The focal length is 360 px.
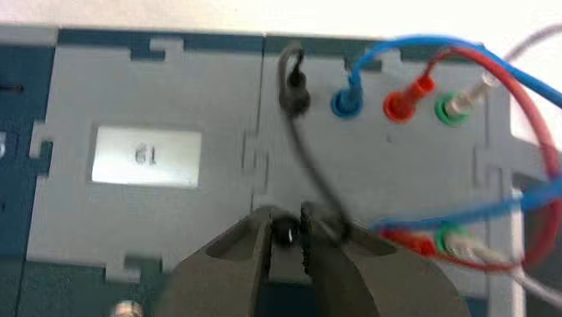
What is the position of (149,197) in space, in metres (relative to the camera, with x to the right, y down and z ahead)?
(-0.060, 0.018, 0.159)

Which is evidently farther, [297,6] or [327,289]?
[297,6]

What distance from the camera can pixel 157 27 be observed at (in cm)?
26.0

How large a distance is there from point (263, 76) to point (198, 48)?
34mm

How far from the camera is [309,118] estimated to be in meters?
0.16

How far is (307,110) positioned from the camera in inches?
6.33

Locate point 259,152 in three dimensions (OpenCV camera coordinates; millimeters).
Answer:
(-10, -3, 160)

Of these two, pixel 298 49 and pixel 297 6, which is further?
pixel 297 6

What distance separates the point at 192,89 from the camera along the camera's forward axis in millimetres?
164

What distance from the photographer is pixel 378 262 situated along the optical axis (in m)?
0.09

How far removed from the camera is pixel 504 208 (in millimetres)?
156

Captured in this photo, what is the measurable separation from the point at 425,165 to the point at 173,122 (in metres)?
0.12

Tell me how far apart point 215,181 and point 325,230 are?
68 millimetres

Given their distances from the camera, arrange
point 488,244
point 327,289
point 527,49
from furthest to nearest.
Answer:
point 527,49, point 488,244, point 327,289

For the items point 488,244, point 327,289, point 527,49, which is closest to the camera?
point 327,289

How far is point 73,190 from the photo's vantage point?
159 millimetres

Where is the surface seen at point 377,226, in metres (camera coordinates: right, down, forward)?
(0.041, 0.030, 0.156)

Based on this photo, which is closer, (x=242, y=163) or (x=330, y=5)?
(x=242, y=163)

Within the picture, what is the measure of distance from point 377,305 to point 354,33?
8.86 inches

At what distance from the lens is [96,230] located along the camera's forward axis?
0.16m

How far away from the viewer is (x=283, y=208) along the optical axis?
0.16m

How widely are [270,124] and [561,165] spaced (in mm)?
130

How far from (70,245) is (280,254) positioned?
0.10 metres
